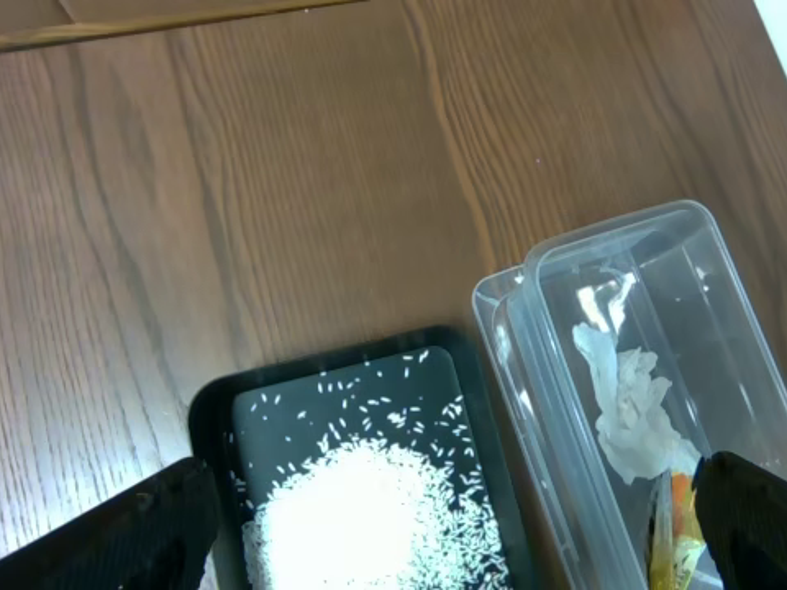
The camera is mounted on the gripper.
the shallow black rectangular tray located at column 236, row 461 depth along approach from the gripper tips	20.0 cm.
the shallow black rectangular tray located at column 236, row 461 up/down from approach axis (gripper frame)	Down by 18.4 cm.
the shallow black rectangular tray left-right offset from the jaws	Left by 14.5 cm.
